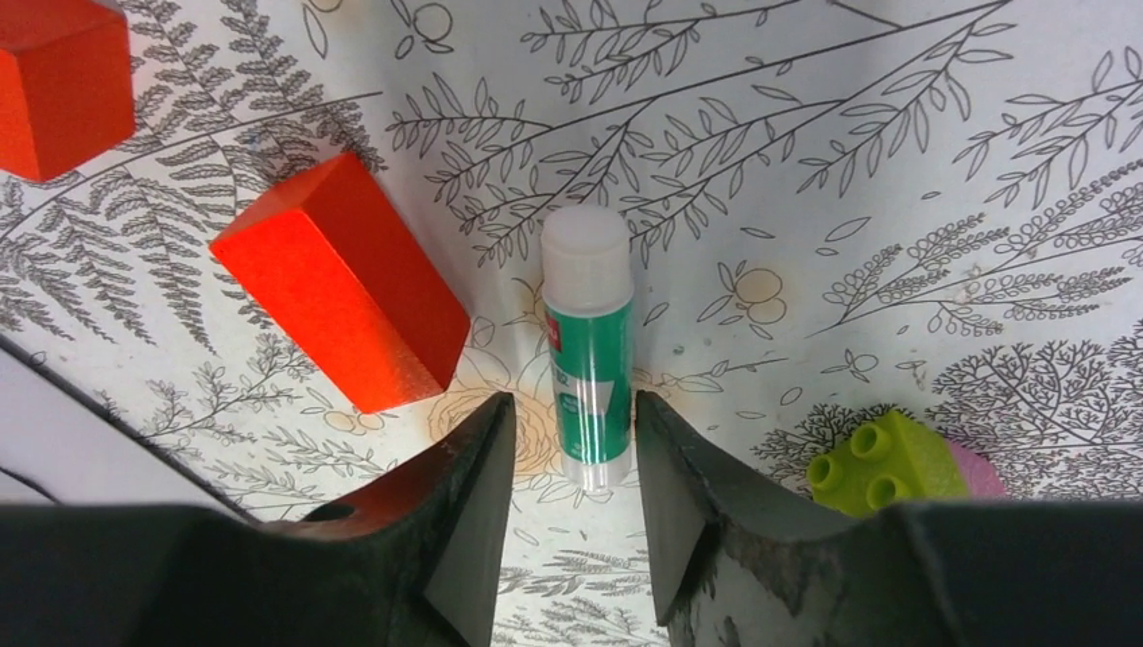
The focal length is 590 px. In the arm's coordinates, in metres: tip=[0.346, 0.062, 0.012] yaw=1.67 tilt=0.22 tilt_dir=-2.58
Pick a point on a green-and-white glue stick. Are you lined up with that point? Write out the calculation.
Green-and-white glue stick: pixel (588, 353)
Going straight down, the gripper lands at: (573, 401)
Offset right in the image ≈ 0.004 m
Offset up in the image ≈ 0.024 m
Image right, in the arm's axes = (cos(yaw), sin(yaw)) = (cos(1.67), sin(1.67)) = (-0.099, 0.995)
Image up, in the arm's axes = (-sin(yaw), cos(yaw)) = (-0.995, -0.099)
Move = offset right × image right + offset up × image up = 0.004 × (-0.099, 0.995) + 0.024 × (-0.995, -0.099) = (-0.024, 0.002) m
Target = tip + move = (0.346, 0.062) + (-0.024, 0.002) = (0.322, 0.064) m
Length of the move = √((-0.024)² + 0.002²) = 0.024 m
Lined up (within 0.02 m)? 0.024 ≥ 0.02, so no
